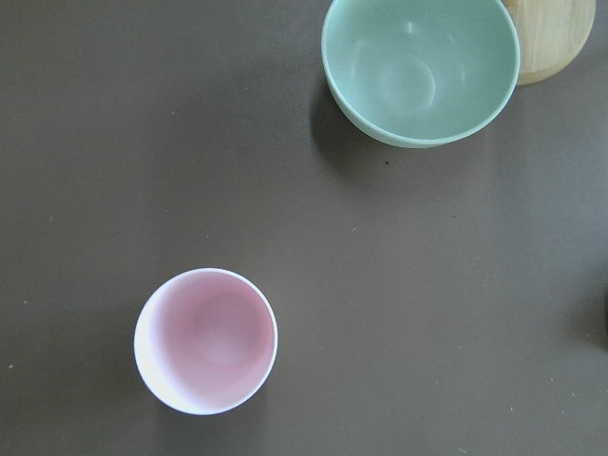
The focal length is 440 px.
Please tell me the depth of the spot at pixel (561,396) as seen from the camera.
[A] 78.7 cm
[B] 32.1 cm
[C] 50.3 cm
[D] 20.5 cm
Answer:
B
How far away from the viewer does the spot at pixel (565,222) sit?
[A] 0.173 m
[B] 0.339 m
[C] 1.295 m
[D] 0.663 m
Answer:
B
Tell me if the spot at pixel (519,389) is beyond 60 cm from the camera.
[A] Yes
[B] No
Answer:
B
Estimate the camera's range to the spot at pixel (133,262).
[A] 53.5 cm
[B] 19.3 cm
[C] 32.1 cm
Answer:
C
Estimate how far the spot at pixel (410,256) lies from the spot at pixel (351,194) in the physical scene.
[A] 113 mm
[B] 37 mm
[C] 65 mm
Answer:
C
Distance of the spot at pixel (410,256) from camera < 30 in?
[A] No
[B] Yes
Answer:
B
